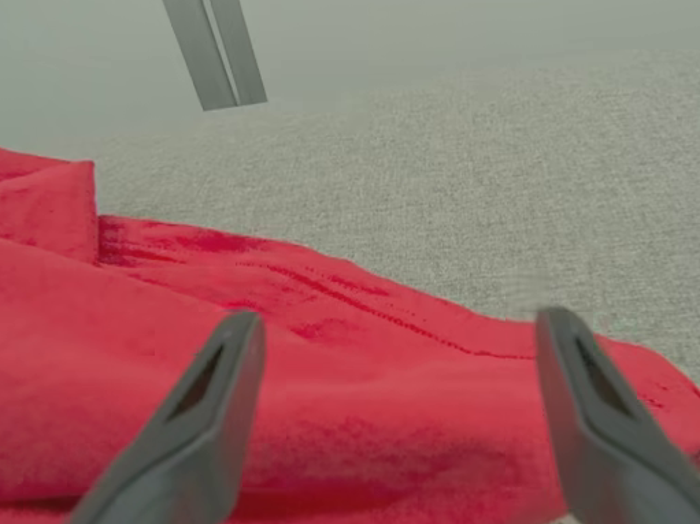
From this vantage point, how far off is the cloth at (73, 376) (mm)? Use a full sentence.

The camera depth at the cloth at (73, 376) is 176 millimetres.

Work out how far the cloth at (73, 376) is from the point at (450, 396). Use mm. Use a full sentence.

The segment joining the cloth at (73, 376) and the point at (450, 396) has a length of 96 millimetres.

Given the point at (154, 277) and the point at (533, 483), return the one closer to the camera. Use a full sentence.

Comparing how far the point at (154, 277) and the point at (533, 483) are from the camera, the nearer is the point at (533, 483).

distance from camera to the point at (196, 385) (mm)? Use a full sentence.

The distance between the lens and the point at (196, 385) is 92 millimetres.

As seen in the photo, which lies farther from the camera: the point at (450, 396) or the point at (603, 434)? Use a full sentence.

Between the point at (450, 396) and the point at (603, 434), the one lying at greater depth is the point at (450, 396).

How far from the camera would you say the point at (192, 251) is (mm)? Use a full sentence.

The camera depth at the point at (192, 251) is 265 millimetres.

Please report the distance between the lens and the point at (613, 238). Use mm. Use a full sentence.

The point at (613, 238) appears at a camera distance of 243 millimetres.

